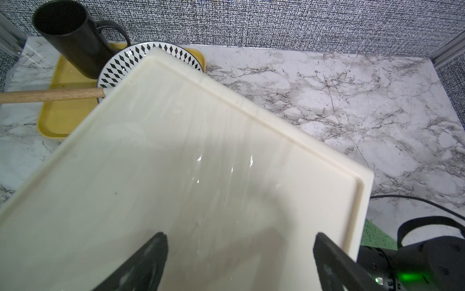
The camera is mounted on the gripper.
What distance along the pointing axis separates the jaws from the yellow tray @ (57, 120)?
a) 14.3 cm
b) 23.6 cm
b) 23.6 cm

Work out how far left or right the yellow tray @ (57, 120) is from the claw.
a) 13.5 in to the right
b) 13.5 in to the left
b) 13.5 in to the left

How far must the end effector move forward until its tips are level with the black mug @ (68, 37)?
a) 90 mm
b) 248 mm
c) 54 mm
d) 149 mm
b) 248 mm

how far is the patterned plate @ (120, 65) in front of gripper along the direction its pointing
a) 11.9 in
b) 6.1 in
a) 11.9 in

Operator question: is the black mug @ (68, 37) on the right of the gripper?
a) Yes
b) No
b) No

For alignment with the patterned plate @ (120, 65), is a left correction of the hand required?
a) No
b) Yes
b) Yes

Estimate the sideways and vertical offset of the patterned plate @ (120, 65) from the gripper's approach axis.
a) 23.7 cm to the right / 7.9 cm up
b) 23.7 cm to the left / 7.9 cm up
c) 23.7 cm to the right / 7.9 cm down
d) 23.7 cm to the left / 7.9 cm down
b) 23.7 cm to the left / 7.9 cm up

